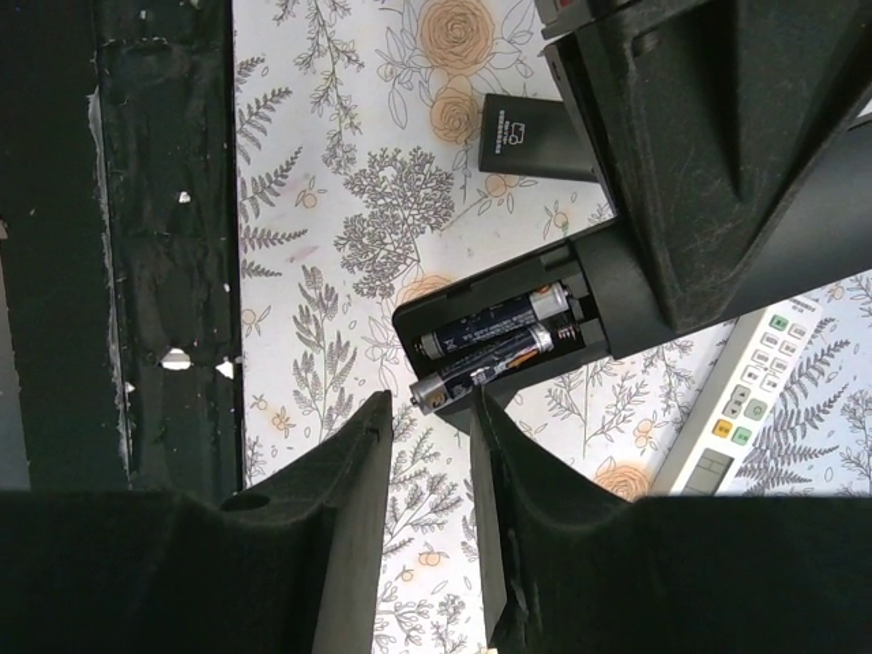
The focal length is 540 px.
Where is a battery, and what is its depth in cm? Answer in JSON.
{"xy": [500, 319], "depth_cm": 14.7}
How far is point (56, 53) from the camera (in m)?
0.26
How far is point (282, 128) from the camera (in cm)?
28.0
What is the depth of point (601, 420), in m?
0.33
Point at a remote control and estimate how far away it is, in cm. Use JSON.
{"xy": [760, 353], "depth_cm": 30.9}
